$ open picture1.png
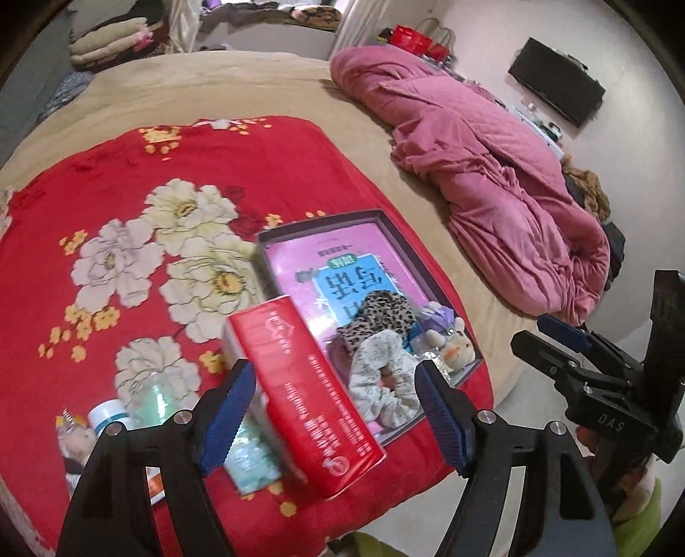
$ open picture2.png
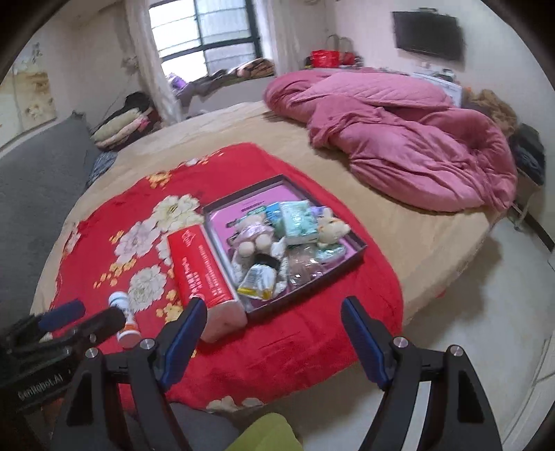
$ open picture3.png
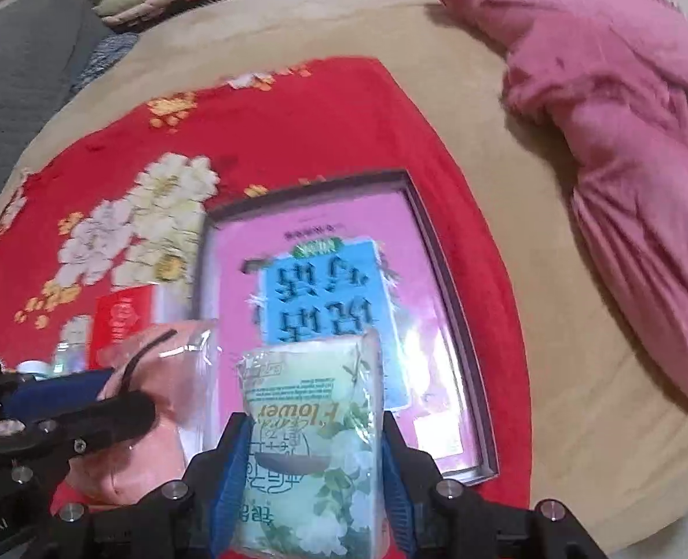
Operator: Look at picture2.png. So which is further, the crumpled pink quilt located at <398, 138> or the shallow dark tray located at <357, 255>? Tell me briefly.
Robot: The crumpled pink quilt is the more distant one.
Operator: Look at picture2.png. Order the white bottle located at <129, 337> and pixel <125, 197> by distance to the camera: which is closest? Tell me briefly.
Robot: The white bottle located at <129, 337>, by the look of it.
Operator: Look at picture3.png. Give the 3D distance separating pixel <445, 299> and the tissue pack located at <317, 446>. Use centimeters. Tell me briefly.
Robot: That's roughly 23.2 cm.
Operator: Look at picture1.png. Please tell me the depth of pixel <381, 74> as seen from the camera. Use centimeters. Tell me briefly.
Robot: About 69.7 cm.
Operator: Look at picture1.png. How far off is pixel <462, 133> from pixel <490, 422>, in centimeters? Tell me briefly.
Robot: roughly 78.0 cm
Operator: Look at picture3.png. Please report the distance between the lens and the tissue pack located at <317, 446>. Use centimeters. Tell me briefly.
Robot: 9.4 cm or so.
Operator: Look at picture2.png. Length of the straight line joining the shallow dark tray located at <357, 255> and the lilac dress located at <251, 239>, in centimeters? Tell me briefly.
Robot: They're about 17.5 cm apart.
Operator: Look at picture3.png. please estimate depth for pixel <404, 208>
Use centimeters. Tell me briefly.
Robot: Close to 36.4 cm.
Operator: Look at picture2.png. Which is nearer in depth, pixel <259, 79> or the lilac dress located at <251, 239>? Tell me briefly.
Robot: The nearer one is the lilac dress located at <251, 239>.
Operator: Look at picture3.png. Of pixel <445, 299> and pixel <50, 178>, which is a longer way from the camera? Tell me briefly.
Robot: I'd go with pixel <50, 178>.
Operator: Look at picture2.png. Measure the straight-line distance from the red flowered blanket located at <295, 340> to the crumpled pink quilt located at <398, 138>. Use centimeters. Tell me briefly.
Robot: About 51.9 cm.
